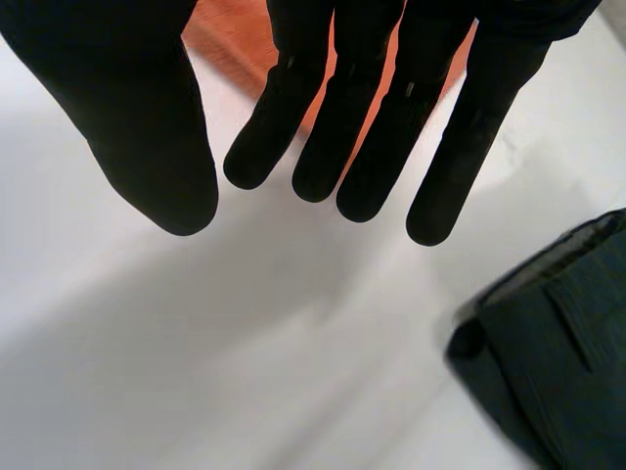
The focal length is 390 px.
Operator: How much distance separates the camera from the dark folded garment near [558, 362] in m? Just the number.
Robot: 0.224
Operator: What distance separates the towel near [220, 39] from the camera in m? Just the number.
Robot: 0.248
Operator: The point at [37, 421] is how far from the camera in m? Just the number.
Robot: 0.167
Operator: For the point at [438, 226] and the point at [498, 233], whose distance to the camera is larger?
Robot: point at [498, 233]
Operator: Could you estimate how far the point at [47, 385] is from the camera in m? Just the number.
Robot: 0.171
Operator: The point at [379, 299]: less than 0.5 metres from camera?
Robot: Yes.
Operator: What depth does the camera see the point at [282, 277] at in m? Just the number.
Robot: 0.228
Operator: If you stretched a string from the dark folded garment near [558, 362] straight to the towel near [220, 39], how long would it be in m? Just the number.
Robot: 0.287
